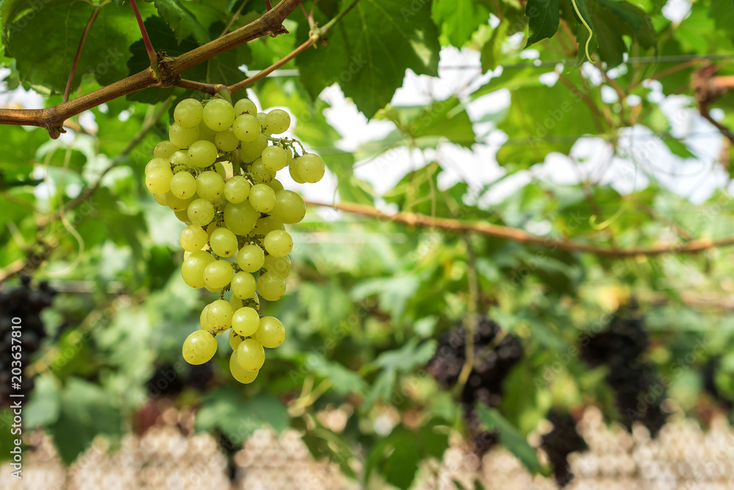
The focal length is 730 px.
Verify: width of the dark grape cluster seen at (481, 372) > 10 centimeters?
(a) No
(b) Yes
b
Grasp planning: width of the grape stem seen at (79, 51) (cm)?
0.4 centimeters
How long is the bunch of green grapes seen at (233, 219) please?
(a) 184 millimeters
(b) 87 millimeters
a
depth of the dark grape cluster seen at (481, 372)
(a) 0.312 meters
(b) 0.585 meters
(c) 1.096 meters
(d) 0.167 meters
c
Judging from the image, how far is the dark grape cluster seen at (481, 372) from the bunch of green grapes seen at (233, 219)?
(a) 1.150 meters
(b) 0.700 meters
b
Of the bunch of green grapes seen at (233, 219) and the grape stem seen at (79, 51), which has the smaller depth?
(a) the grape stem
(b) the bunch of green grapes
b
